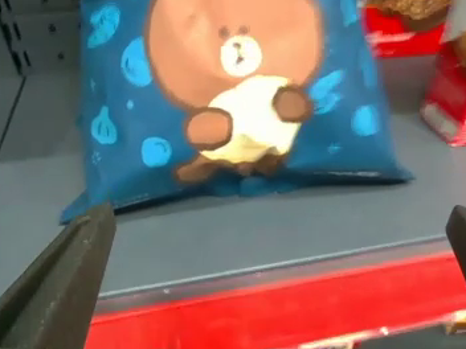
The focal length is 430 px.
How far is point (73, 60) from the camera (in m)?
0.419
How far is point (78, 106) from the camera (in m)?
0.364
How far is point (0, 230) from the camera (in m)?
0.249
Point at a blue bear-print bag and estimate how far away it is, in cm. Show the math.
Position in the image: (236, 103)
Edges: (83, 106), (376, 72)
Size in the image = √((376 − 83)² + (106 − 72)²) = 295 px
Physical size ≈ 16.6 cm
Depth = focal length × physical size / size in the image = 430 × 16.6 / 295 = 24.2 cm
